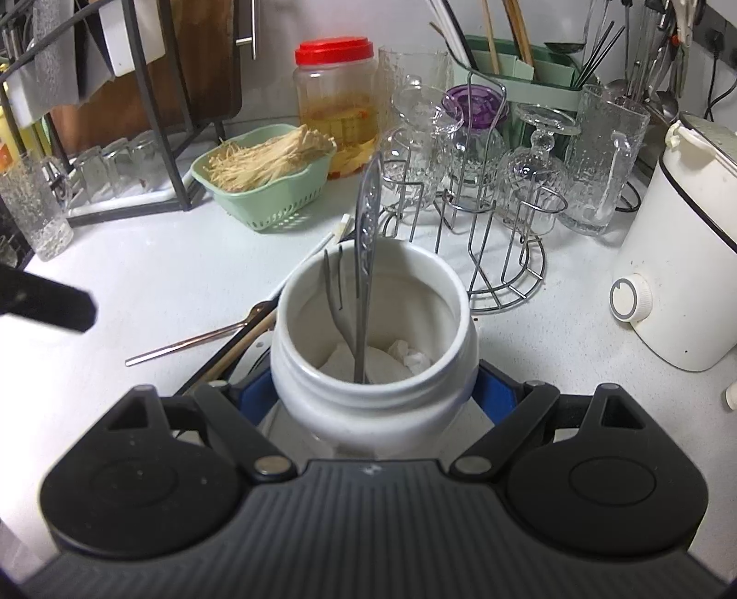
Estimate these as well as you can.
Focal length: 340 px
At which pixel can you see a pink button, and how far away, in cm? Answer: I can't find the pink button in this picture.
distance camera the red-lidded jar
No need to be exact. Use a full sentence. Answer: As far as I can tell, the red-lidded jar is 33 cm from the camera.
Point to the patterned handle. Answer: (366, 258)
Is the green utensil holder at less than 19 cm from the camera? (yes/no) Answer: no
